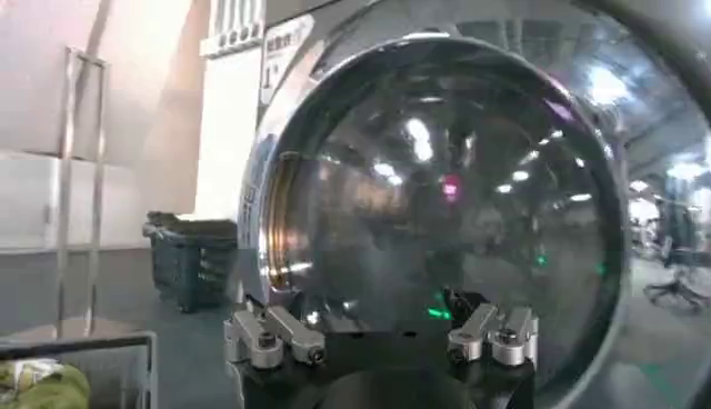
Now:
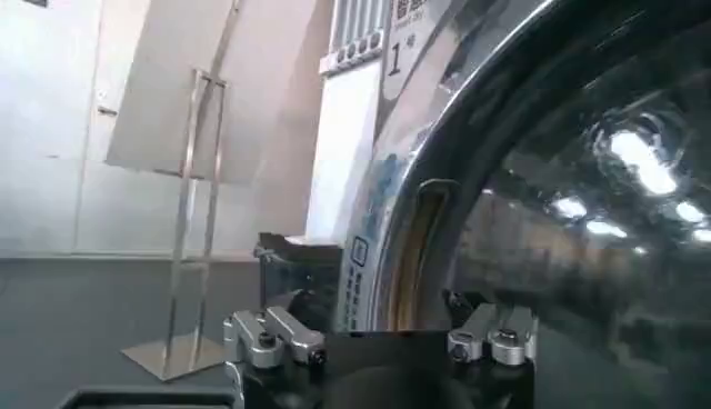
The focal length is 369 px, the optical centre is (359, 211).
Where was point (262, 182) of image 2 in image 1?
[141, 163]
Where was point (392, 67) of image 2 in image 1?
[266, 82]
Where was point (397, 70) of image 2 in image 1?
[268, 85]
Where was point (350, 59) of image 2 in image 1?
[232, 45]
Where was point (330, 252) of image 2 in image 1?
[222, 227]
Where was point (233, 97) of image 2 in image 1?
[113, 76]
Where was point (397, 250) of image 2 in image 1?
[271, 193]
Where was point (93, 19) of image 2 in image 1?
out of view
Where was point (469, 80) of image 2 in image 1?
[302, 103]
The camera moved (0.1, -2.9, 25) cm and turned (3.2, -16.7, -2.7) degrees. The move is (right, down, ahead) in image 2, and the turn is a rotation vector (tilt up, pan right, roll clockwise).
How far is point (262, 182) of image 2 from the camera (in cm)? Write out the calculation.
In image 1: (141, 163)
Lens distortion: small
Corrected for the turn = (141, 163) rotated by (-3.2, 16.7, 2.7) degrees = (270, 182)
Shift in x = 270 - 262 = 8 px, too small to triangulate
Depth ≈ 349.9 cm
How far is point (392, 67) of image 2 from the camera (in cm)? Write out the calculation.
In image 1: (266, 82)
Lens distortion: small
Corrected for the turn = (266, 82) rotated by (-3.2, 16.7, 2.7) degrees = (381, 106)
Shift in y = 106 - 67 = 39 px
Pixels from centre = 106 - 211 = -105 px
Depth = (focal length * move down - pixels from centre * move ahead) / shift = (369 * (-2.9) - (-105) * 25) / 39 = (-1070.1 - (-2625)) / 39 = 1554.9 / 39 = 39.9 cm
